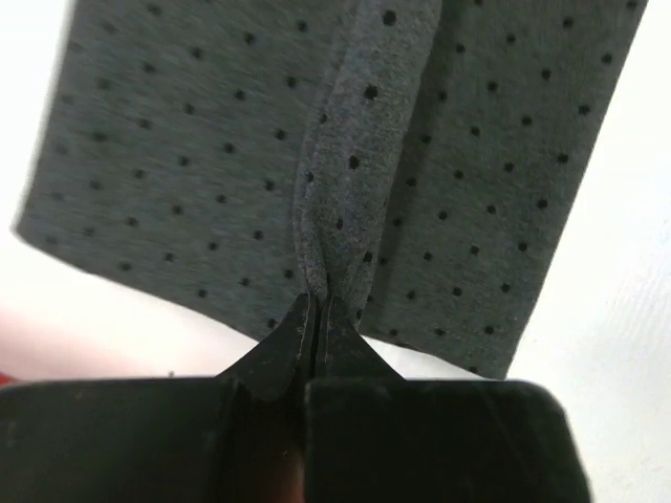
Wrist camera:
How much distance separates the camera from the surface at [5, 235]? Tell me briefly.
The camera is 253 mm from the surface at [5, 235].

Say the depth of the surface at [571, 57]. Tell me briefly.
166 mm or so.

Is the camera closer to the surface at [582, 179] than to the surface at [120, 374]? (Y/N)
Y

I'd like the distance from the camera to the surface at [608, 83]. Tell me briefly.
The depth is 167 mm.

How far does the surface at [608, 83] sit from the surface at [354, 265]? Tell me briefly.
I'd say 130 mm.

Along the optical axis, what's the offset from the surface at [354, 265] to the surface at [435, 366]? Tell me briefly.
By about 59 mm.

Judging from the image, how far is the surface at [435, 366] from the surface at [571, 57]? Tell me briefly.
Roughly 154 mm.

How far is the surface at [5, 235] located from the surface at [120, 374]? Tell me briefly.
About 112 mm.

